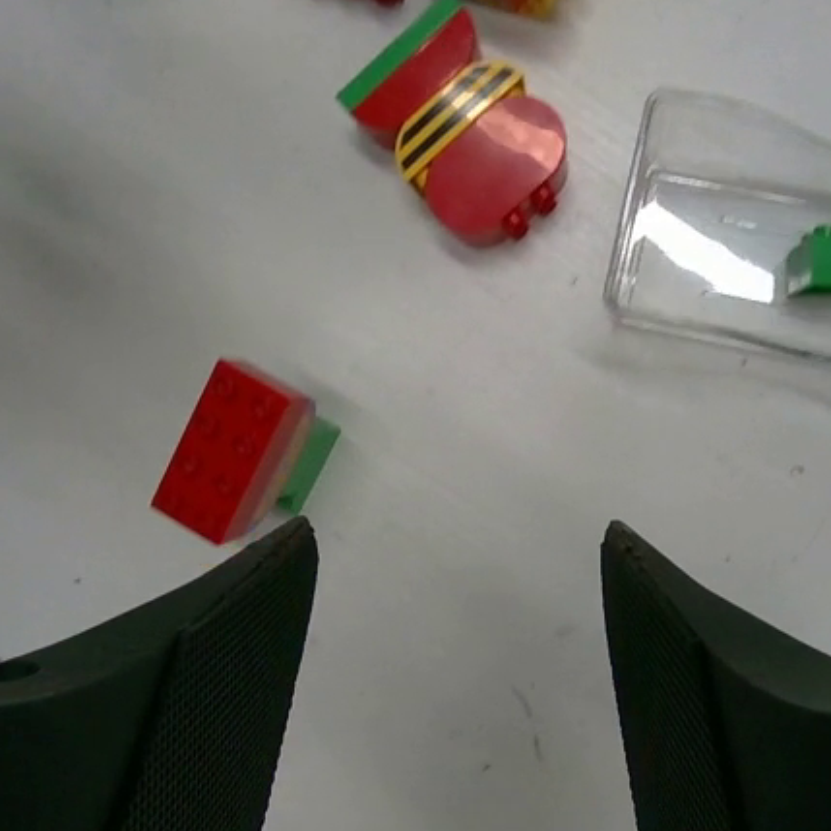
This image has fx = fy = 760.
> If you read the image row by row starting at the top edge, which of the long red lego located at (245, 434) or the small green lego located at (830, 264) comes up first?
The small green lego
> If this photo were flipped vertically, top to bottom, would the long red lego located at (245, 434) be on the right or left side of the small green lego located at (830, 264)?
Left
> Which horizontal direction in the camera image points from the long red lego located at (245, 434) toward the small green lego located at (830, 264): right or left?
Right
